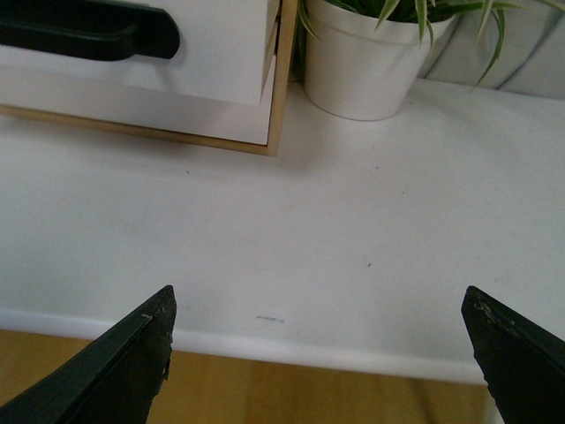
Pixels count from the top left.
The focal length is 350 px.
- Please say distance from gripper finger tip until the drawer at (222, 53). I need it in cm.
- 17.5cm
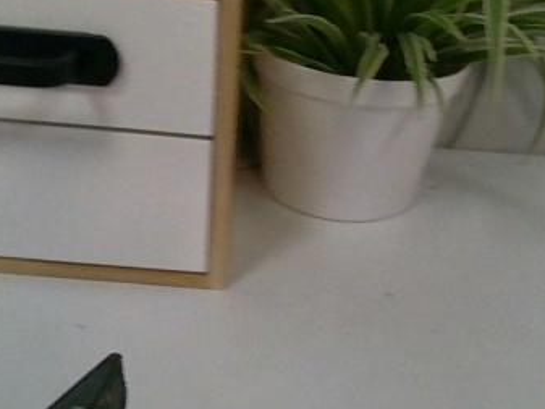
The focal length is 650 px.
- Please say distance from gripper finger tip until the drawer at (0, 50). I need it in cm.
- 31.2cm
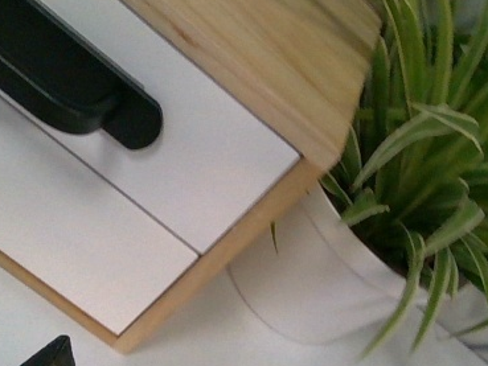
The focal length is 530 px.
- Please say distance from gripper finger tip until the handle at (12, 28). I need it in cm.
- 18.2cm
